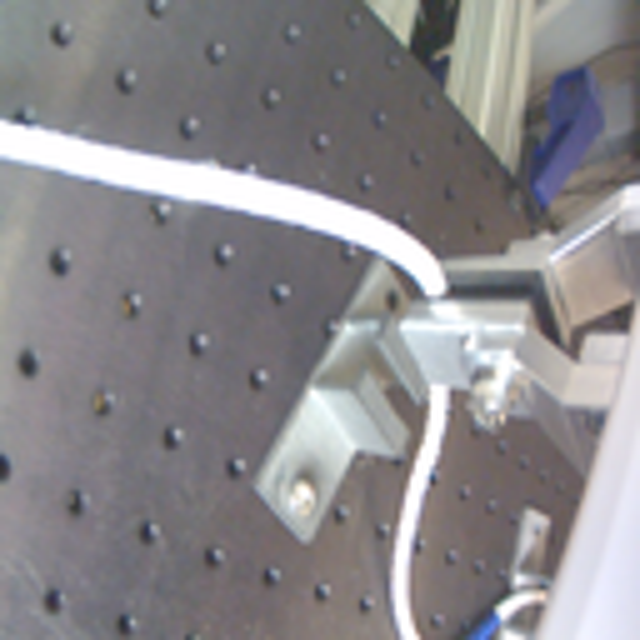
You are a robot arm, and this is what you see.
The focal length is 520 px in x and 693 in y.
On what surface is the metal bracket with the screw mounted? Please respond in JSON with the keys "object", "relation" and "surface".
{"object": "metal bracket", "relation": "on", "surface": "dark perforated board"}
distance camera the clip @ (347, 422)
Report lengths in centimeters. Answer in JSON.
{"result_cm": 19.2}
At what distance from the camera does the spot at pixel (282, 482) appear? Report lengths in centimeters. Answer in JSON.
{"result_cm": 18.5}
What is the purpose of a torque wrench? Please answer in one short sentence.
A torque wrench is used to tighten a fastener to a specified torque.
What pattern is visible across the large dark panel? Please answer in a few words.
A regular grid of small holes.
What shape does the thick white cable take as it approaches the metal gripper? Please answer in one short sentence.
It bends downward in a smooth curve.
